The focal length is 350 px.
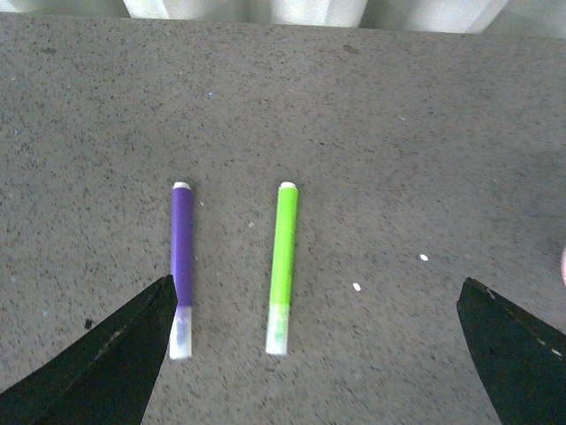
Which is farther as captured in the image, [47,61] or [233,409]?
[47,61]

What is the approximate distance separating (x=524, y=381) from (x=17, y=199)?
1.149 feet

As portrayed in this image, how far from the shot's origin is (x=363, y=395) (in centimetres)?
26.1

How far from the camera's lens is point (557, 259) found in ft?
0.990

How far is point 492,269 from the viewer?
29.6cm

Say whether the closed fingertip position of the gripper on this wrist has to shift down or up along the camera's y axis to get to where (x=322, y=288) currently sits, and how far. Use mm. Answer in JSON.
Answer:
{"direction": "down", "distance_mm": 35}

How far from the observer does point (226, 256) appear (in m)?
0.286

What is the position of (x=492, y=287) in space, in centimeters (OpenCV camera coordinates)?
(17.4, 5.8, 29.1)

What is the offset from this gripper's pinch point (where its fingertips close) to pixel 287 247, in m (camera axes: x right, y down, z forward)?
(-0.005, 0.002, 0.180)

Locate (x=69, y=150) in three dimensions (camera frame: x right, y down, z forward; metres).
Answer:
(-0.186, -0.059, 0.306)

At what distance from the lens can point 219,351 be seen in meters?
0.265

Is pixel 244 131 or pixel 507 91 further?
pixel 507 91

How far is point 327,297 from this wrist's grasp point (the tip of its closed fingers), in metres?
0.186

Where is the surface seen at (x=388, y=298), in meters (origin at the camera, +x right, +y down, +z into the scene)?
(0.085, 0.065, 0.283)

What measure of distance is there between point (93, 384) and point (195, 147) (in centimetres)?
26.9

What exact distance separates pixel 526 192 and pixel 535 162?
0.034 m

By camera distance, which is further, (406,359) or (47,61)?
(47,61)

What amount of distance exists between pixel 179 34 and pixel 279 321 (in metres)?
0.292

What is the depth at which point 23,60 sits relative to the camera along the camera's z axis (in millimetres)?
330

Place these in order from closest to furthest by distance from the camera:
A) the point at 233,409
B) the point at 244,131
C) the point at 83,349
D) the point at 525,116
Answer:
1. the point at 83,349
2. the point at 233,409
3. the point at 244,131
4. the point at 525,116

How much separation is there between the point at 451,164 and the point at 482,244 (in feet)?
0.254

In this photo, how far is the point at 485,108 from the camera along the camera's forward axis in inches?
13.55

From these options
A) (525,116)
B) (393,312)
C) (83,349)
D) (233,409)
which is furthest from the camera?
(525,116)

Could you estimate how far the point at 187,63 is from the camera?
0.340 meters

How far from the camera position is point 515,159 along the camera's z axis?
32.9cm

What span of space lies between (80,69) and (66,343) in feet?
0.808

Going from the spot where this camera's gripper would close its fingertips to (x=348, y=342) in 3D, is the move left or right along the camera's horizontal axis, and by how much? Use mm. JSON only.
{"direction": "right", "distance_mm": 42}
